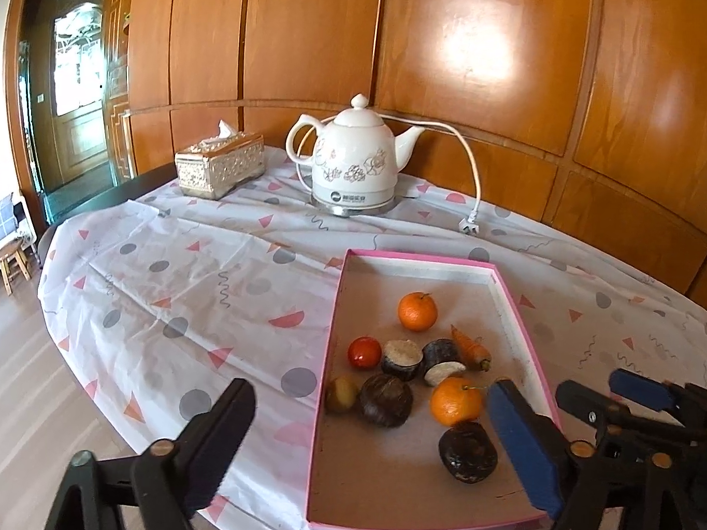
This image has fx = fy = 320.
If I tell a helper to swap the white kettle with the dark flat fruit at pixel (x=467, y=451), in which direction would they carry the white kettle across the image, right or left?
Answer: right
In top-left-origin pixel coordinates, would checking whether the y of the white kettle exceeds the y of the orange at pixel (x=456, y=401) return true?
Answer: no
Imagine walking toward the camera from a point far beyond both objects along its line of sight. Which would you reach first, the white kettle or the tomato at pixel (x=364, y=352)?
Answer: the white kettle
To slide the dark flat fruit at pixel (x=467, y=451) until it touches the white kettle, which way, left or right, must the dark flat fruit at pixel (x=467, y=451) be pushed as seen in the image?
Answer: left
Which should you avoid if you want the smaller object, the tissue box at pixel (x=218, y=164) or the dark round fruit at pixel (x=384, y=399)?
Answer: the tissue box
